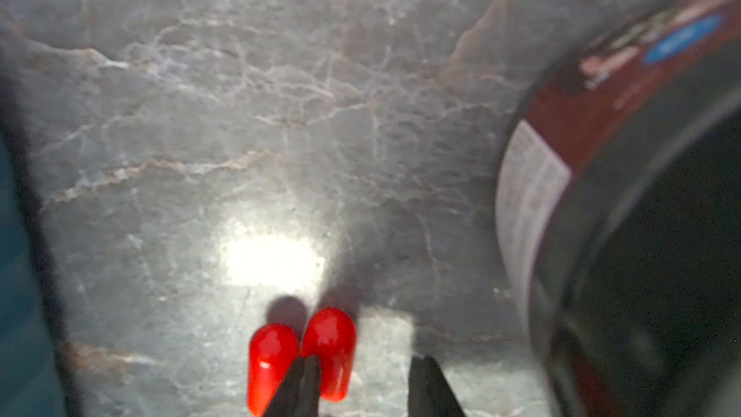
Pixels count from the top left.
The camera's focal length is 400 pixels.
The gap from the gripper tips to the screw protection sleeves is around 1 centimetre.
